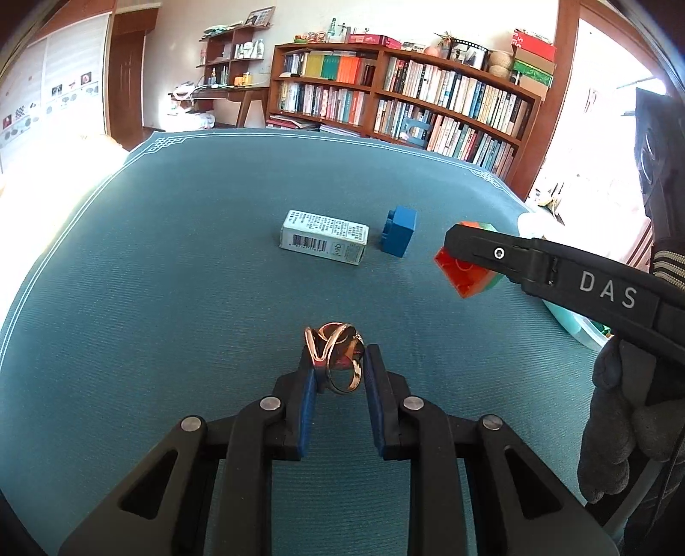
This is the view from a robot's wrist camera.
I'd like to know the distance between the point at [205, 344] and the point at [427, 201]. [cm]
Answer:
29.1 cm
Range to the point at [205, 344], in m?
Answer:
0.138 m
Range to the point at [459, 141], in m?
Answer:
1.063 m
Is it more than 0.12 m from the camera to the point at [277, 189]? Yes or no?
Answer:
yes
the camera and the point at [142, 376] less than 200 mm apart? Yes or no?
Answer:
yes
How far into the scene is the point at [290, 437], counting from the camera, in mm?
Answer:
64 mm
